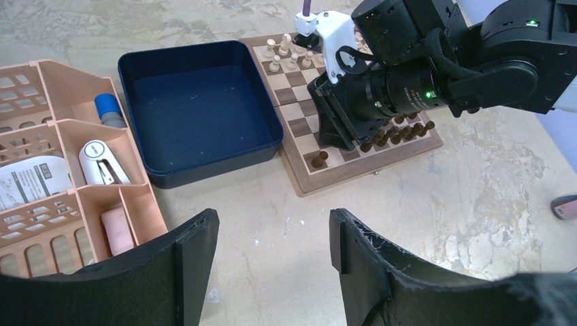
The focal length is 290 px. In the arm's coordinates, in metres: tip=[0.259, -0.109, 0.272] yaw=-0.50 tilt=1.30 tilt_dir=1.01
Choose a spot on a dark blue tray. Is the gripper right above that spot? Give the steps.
Dark blue tray: pixel (207, 128)
Where the gripper would land: (237, 271)
Error right in the image ≈ -0.063 m
Error up in the image ≈ 0.201 m
Image right, in the arm's axes = (cos(yaw), sin(yaw)) = (cos(-0.50), sin(-0.50)) = (0.878, -0.479)
Image up, in the arm's axes = (-sin(yaw), cos(yaw)) = (0.479, 0.878)
Move = error right × image right + error up × image up = -0.063 × (0.878, -0.479) + 0.201 × (0.479, 0.878) = (0.041, 0.207) m
New position = tip + move = (0.259, -0.109) + (0.041, 0.207) = (0.300, 0.098) m
Length of the move = √(0.041² + 0.207²) = 0.211 m
Lined up (within 0.02 m)? 0.211 ≥ 0.02, so no
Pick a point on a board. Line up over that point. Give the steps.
Board: pixel (347, 166)
Where the gripper would land: (237, 271)
Error right in the image ≈ 0.150 m
Error up in the image ≈ 0.156 m
Image right, in the arm's axes = (cos(yaw), sin(yaw)) = (cos(-0.50), sin(-0.50)) = (0.878, -0.479)
Image up, in the arm's axes = (-sin(yaw), cos(yaw)) = (0.479, 0.878)
Move = error right × image right + error up × image up = 0.150 × (0.878, -0.479) + 0.156 × (0.479, 0.878) = (0.206, 0.065) m
New position = tip + move = (0.259, -0.109) + (0.206, 0.065) = (0.465, -0.044) m
Length of the move = √(0.206² + 0.065²) = 0.216 m
Already lined up (within 0.02 m)? 0.216 ≥ 0.02, so no
